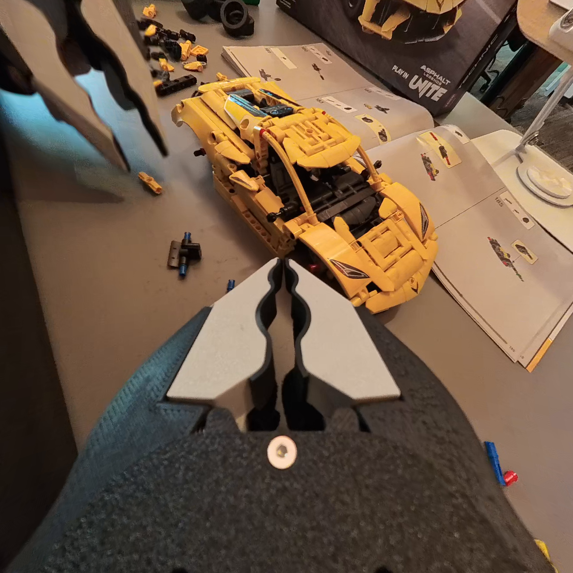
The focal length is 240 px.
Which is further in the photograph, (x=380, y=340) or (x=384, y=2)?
(x=384, y=2)

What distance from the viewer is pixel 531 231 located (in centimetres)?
29.0

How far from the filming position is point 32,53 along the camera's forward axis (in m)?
0.145

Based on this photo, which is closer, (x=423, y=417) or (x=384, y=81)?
(x=423, y=417)

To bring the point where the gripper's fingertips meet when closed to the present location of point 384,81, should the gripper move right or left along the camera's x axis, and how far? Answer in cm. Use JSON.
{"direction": "right", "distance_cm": 16.6}

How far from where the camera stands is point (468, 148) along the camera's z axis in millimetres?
308

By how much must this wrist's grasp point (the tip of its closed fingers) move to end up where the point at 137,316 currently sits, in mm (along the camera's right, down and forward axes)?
(-103, 36, 15)

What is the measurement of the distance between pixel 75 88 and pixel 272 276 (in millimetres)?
189

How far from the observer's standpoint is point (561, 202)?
1.051 ft

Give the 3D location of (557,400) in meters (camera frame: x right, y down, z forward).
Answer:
(0.222, 0.093, 0.197)

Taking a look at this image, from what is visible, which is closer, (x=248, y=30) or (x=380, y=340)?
(x=380, y=340)

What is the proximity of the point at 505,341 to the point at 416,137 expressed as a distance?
0.249m

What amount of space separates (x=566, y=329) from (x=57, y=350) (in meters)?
0.424

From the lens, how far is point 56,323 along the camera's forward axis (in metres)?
0.156

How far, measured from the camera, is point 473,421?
0.177 meters

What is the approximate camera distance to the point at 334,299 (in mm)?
100

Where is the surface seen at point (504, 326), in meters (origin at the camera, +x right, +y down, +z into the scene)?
(0.200, 0.037, 0.220)

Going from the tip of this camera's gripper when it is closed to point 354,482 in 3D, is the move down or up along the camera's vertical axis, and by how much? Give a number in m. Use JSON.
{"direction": "down", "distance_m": 0.052}

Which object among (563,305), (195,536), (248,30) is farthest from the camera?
(248,30)

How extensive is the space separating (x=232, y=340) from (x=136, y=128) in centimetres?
28.3

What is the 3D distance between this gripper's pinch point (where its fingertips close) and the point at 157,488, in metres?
0.122

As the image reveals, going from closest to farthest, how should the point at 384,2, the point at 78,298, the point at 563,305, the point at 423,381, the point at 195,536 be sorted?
the point at 195,536
the point at 423,381
the point at 78,298
the point at 563,305
the point at 384,2

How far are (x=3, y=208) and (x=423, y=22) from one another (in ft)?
1.708

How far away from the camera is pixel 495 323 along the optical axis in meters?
0.220

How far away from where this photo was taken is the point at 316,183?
0.207 metres

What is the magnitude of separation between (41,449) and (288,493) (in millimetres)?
147

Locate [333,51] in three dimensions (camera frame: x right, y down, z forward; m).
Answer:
(0.082, -0.410, 0.420)
